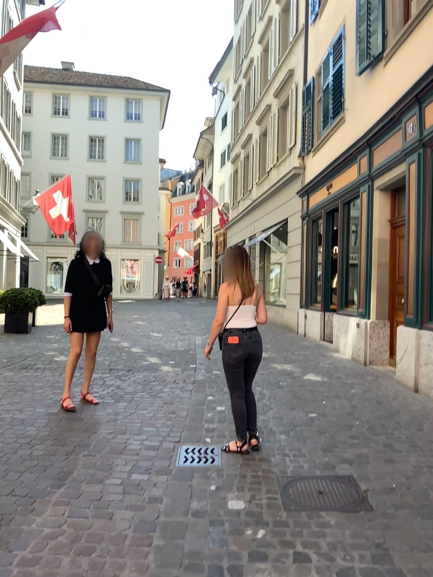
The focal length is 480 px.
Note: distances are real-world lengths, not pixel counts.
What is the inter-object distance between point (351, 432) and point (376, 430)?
0.76 ft

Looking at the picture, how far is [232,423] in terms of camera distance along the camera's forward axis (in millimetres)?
4117

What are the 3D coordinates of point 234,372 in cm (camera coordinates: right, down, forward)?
(13, 64, 364)

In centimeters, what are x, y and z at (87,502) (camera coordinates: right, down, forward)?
(-73, 122, 273)

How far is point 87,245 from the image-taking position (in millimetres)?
4828

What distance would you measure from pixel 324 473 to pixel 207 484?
814 millimetres

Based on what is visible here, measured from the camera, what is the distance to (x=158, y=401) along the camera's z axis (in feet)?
16.1

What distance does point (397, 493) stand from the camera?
295 centimetres

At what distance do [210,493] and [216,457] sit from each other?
0.59 meters

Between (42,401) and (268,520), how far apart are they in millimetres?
2880

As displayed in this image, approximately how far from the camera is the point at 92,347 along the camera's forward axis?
4832 mm

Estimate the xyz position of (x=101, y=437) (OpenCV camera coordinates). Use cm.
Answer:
(-92, 119, 382)

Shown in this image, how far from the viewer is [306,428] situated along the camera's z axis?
415 centimetres

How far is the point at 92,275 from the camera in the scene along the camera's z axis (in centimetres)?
477

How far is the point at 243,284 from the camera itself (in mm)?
3596

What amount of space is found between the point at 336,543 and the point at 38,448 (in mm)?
2210

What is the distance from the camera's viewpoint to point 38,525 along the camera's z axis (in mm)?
2467
